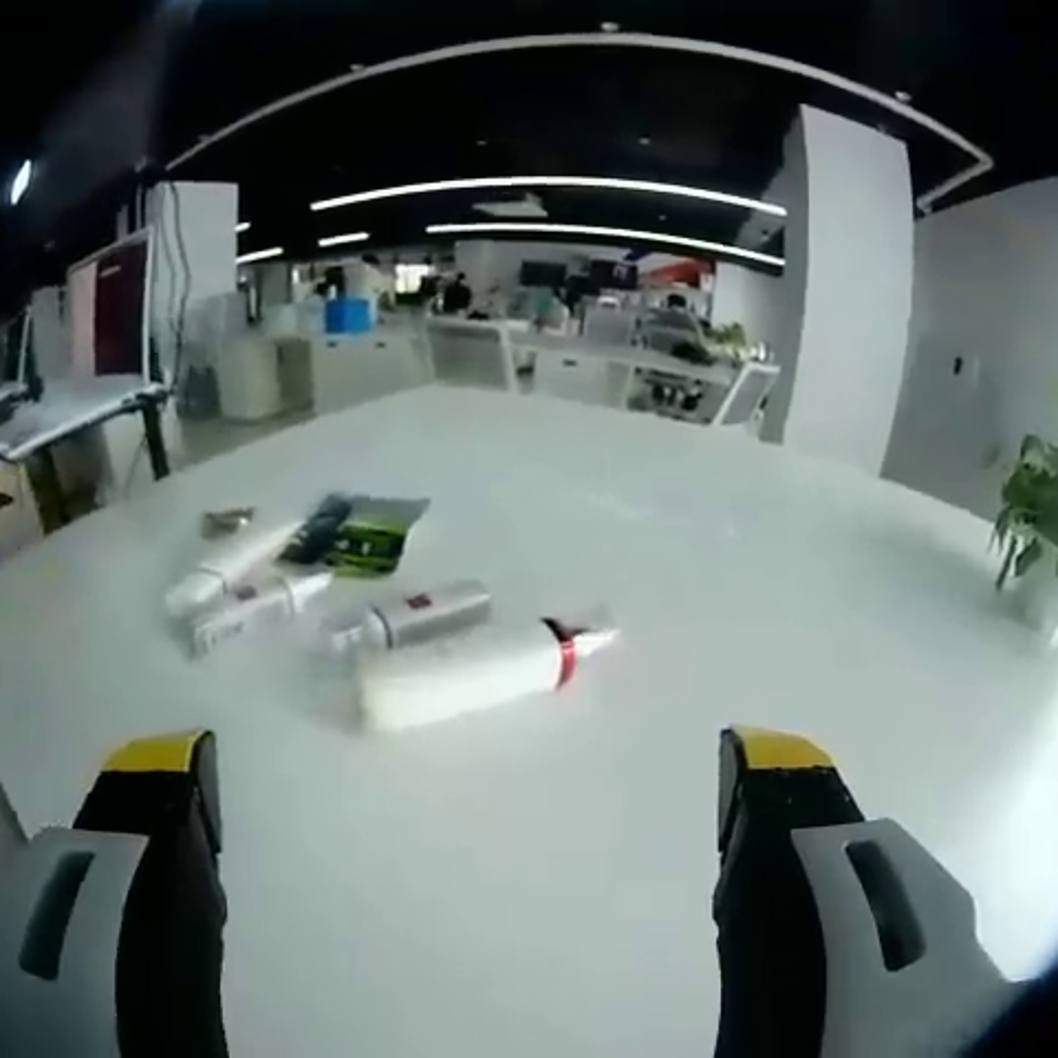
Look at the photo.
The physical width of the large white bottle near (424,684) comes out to 4.7cm.
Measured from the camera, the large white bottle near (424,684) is 24.4cm away.
